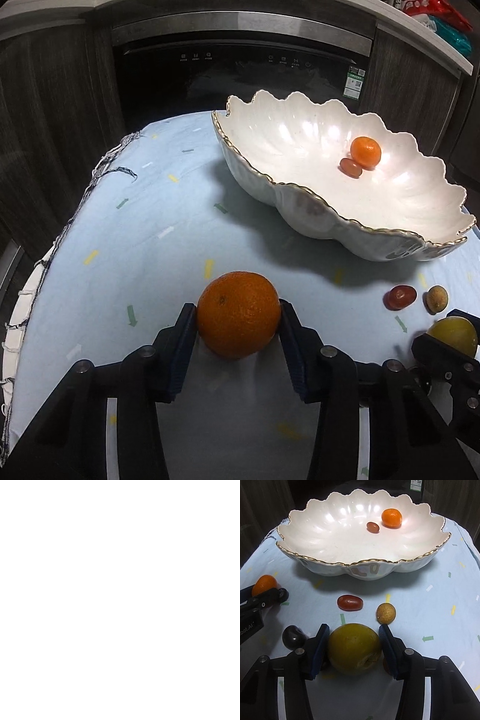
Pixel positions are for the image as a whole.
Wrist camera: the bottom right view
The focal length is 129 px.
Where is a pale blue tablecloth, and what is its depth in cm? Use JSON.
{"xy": [446, 606], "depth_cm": 13.9}
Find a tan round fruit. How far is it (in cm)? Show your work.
Pixel: (385, 613)
Edges: (376, 613), (396, 613)
Span in the image = 396 - 376 = 20 px
True span ≈ 2.1 cm
Depth = focal length × true span / span in the image = 129 × 2.1 / 20 = 13.5 cm
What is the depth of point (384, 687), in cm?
9.9
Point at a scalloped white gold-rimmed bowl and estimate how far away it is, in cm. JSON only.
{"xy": [331, 539], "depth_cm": 22.9}
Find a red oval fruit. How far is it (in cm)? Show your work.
Pixel: (350, 602)
Edges: (336, 602), (363, 602)
Span in the image = 363 - 336 = 27 px
True span ≈ 3.1 cm
Depth = focal length × true span / span in the image = 129 × 3.1 / 27 = 14.8 cm
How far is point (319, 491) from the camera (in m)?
0.42
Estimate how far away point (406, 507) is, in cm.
22.4
